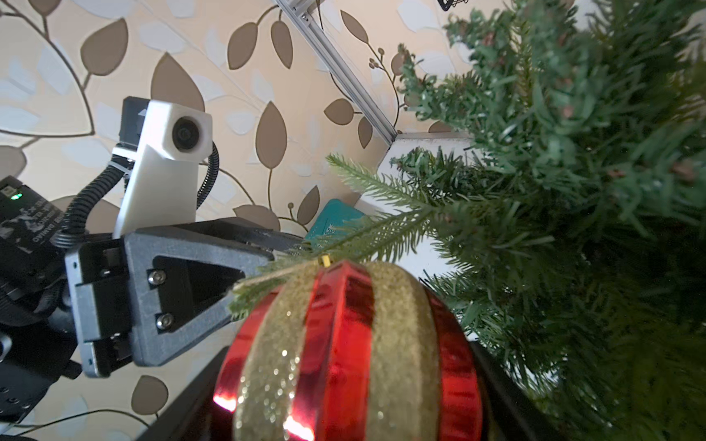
**Question:** Camera distance of the red-and-gold striped ball at pixel (348,356)? Roughly is fine.
**Answer:** 7cm

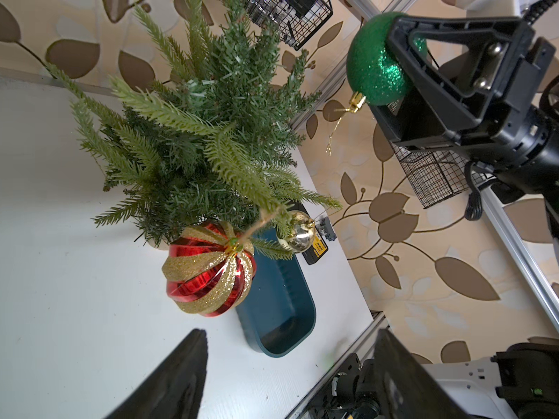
**Question:** Camera distance of the striped ball at pixel (209,268)? Roughly is fine.
**Answer:** 18cm

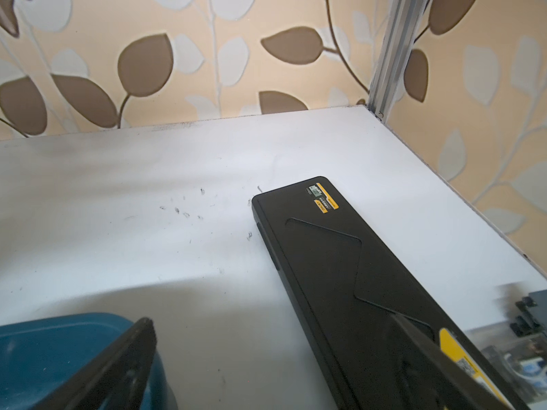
**Question:** Camera distance of the flat black case at pixel (341,265)? Roughly is fine.
**Answer:** 19cm

